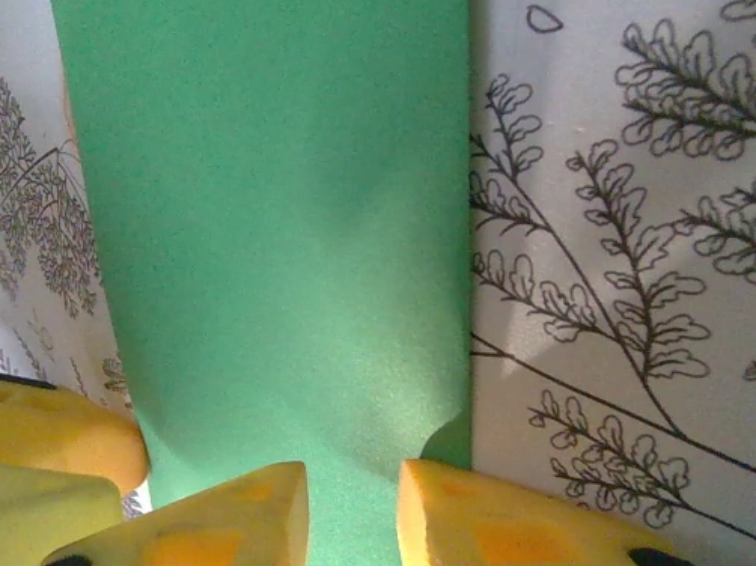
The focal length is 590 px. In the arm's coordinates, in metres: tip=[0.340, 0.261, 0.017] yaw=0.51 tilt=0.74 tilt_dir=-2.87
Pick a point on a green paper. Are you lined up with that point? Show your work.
Green paper: at (264, 54)
Spot straight below the gripper: (374, 476)
Offset right in the picture ~ -0.018 m
Offset up in the picture ~ 0.066 m
Picture right, in the arm's axes = (cos(yaw), sin(yaw)) = (cos(0.51), sin(0.51)) = (0.873, 0.488)
Picture up, in the arm's axes = (-sin(yaw), cos(yaw)) = (-0.488, 0.873)
Move = offset right * picture right + offset up * picture up = -0.018 * (0.873, 0.488) + 0.066 * (-0.488, 0.873) = (-0.048, 0.049) m
New position = tip + move = (0.340, 0.261) + (-0.048, 0.049) = (0.292, 0.310) m
Length of the move = sqrt((-0.048)**2 + 0.049**2) = 0.069 m
Lined up (within 0.02 m)? 0.069 >= 0.02, so no
